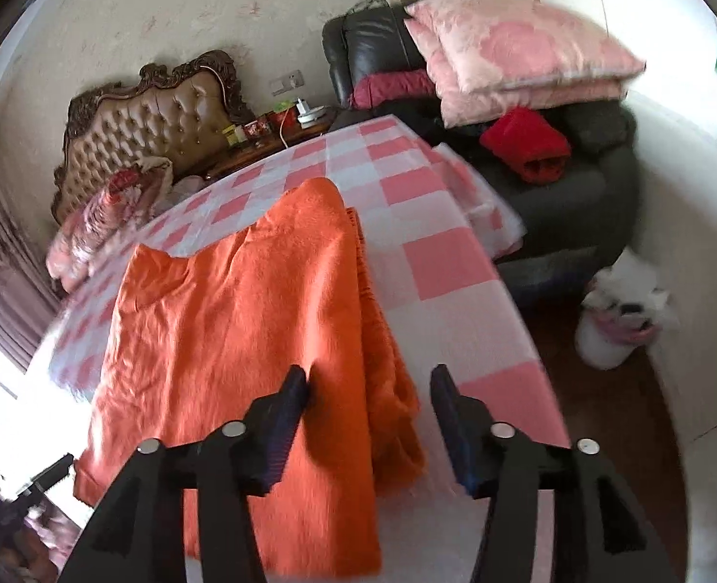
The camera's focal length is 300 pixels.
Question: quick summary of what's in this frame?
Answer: A black gripper is over an orange cloth on a checked surface, with a tufted headboard, a dark armchair piled with cushions and a small white bin further back.

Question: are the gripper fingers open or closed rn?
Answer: The gripper fingers are open, with a gap between them.

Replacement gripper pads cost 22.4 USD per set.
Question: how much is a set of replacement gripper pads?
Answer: 22.4 USD

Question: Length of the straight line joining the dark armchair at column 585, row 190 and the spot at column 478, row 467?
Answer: 28.3 inches

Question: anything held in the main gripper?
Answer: Nothing, it's not gripping anything

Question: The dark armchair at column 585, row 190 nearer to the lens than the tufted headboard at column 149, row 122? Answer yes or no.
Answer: Yes

